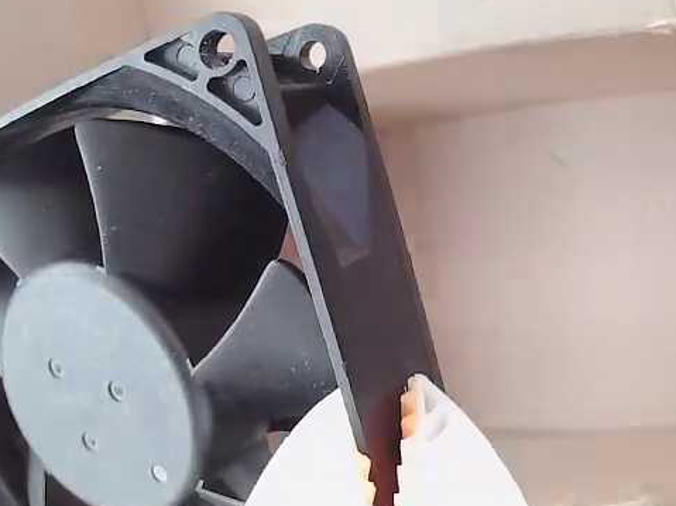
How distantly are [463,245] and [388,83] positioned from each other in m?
0.087

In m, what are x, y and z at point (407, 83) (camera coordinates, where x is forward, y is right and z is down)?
(0.234, 0.021, -0.052)

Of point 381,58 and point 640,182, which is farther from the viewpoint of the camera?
point 640,182

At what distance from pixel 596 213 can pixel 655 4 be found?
0.113 meters

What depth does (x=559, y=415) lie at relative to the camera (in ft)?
0.915

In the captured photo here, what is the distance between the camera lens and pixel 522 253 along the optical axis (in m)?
0.284

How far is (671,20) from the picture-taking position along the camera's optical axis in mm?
167

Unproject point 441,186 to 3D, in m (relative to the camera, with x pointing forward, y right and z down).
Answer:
(0.299, 0.040, -0.026)

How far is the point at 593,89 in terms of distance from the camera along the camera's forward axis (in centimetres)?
25.9

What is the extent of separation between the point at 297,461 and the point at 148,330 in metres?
0.044

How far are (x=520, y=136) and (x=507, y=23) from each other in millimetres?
98

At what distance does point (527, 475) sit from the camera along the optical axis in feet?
0.861

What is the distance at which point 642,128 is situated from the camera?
259 millimetres

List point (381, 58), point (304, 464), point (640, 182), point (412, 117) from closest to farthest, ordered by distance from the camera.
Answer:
point (304, 464), point (381, 58), point (640, 182), point (412, 117)

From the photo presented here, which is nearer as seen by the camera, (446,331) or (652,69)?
(652,69)

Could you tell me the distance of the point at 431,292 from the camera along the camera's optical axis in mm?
303

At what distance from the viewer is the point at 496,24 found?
190 mm

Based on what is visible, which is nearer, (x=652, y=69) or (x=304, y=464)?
(x=304, y=464)

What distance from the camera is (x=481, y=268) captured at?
0.293 m

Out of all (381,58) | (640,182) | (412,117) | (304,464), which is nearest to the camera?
(304,464)

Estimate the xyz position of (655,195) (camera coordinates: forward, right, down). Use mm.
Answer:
(257, 112, -21)

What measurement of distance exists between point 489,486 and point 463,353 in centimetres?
18.1

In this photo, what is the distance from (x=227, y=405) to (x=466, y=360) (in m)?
0.160
